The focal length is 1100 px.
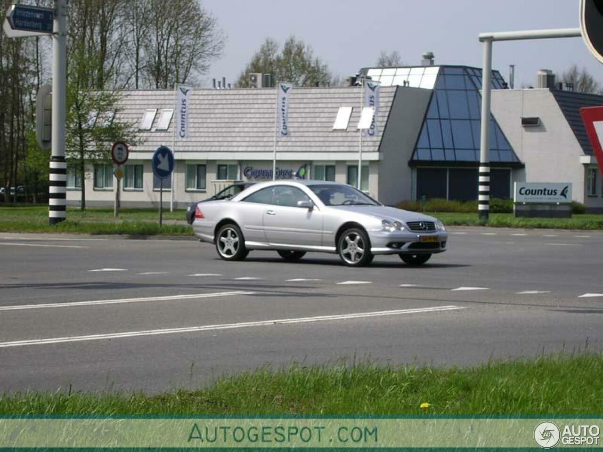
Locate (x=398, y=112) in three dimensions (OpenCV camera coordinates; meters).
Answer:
(5.51, -6.45, 62.78)

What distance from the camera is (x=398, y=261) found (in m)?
22.2

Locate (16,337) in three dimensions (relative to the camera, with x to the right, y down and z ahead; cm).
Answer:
(-268, 105, 1036)

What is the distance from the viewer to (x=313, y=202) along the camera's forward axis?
20.6 meters

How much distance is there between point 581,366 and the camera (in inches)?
328

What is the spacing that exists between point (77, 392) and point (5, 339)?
3.35m

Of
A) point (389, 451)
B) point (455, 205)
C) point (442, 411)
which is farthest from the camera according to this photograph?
point (455, 205)

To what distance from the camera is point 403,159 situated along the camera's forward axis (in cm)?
6400

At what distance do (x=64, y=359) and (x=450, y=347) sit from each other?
3.46 m

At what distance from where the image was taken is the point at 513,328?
11539mm

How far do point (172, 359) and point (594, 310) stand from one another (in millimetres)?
6239

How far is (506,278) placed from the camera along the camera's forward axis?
17891 millimetres

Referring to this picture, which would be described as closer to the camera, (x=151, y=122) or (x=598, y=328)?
(x=598, y=328)

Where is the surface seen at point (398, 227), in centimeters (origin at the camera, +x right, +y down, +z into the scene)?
(172, 3, 1962)

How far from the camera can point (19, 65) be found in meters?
72.5

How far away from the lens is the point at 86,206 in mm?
67688

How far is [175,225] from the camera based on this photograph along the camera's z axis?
3170 cm

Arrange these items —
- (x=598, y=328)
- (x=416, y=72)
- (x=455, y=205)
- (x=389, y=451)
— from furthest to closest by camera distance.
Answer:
1. (x=416, y=72)
2. (x=455, y=205)
3. (x=598, y=328)
4. (x=389, y=451)

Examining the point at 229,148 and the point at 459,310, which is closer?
the point at 459,310

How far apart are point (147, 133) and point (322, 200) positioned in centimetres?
4670

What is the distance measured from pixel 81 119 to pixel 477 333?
48.2m

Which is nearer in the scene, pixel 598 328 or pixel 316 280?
pixel 598 328

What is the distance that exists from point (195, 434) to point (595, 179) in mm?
62026
